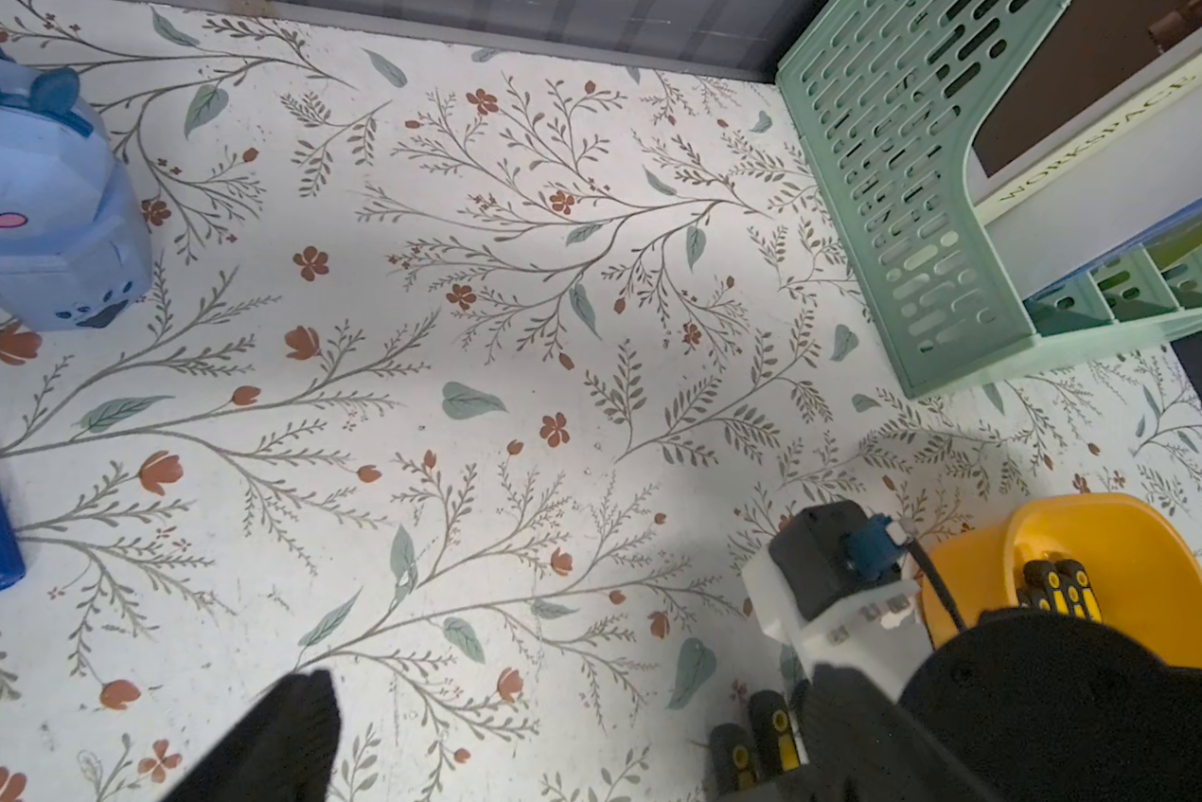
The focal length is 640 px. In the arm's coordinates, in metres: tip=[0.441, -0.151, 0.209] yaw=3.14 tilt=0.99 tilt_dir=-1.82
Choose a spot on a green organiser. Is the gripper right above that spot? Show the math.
Green organiser: at (895, 75)
Going straight down, the gripper lands at: (399, 698)
Error right in the image ≈ 0.253 m
Error up in the image ≈ 0.320 m
Image right, in the arm's axes = (cos(yaw), sin(yaw)) = (cos(3.14), sin(3.14)) = (-1.000, 0.002)
Image up, in the arm's axes = (-sin(yaw), cos(yaw)) = (-0.002, -1.000)
Move = error right · image right + error up · image up = 0.253 · (-1.000, 0.002) + 0.320 · (-0.002, -1.000) = (-0.254, -0.319) m
Target = tip + move = (0.441, -0.151) + (-0.254, -0.319) = (0.187, -0.470) m
Length of the move = √((-0.254)² + (-0.319)²) = 0.408 m
Lined up (within 0.02 m)? 0.408 ≥ 0.02, so no
